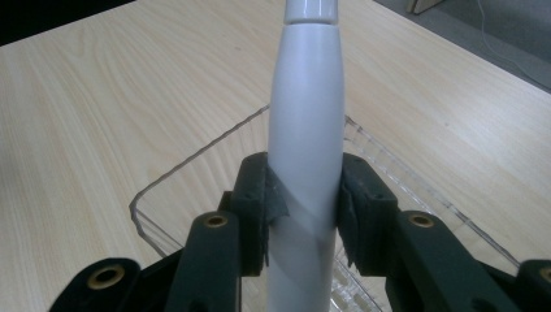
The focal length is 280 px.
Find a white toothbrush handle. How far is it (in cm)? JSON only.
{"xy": [306, 144], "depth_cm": 8.4}
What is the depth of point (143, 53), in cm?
32.8
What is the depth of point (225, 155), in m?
0.246
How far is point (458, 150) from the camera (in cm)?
24.5
